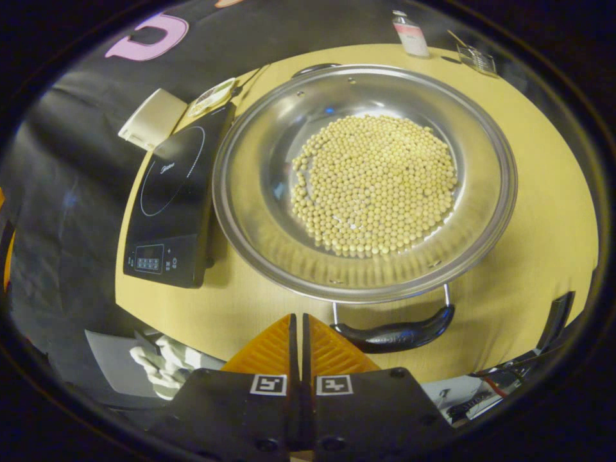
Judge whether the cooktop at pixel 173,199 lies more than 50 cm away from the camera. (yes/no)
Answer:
no
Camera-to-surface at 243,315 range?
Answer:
22.4 cm
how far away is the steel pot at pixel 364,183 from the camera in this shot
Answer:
20.2 cm
